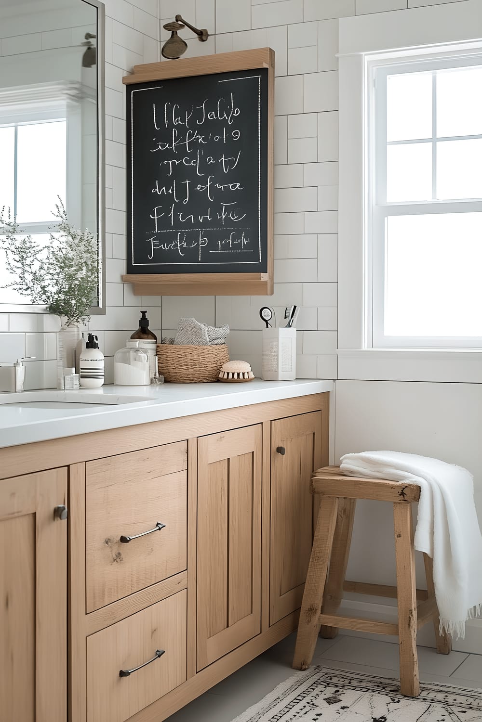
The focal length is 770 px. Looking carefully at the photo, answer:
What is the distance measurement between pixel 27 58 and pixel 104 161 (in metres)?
0.52

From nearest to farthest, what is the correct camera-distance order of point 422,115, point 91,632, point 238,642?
1. point 91,632
2. point 238,642
3. point 422,115

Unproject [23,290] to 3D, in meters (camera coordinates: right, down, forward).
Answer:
(-0.72, -0.23, 2.55)

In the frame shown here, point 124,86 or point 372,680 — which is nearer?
point 372,680

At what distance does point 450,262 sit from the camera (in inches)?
119

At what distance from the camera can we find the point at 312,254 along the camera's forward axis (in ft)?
10.3

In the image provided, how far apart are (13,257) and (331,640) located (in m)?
1.86

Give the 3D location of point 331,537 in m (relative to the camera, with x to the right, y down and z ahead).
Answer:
(0.32, 0.62, 2.72)

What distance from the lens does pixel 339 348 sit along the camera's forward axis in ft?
10.1

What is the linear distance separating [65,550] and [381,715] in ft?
4.10

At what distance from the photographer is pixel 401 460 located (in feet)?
8.82

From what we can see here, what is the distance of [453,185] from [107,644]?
2.13 meters

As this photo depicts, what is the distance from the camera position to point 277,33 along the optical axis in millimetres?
3160

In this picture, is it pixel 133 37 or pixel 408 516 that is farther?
pixel 133 37

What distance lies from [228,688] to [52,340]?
4.33ft

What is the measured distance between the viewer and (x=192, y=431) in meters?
2.20

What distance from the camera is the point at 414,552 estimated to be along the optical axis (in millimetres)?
2748

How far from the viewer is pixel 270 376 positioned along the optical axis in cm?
302

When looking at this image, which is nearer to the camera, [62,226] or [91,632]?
[91,632]

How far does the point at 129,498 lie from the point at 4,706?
556 millimetres

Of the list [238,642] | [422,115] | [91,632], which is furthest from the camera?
[422,115]

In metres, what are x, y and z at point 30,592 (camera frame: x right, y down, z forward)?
(-0.43, 0.48, 1.59)

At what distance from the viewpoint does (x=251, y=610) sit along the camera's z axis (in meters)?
2.54
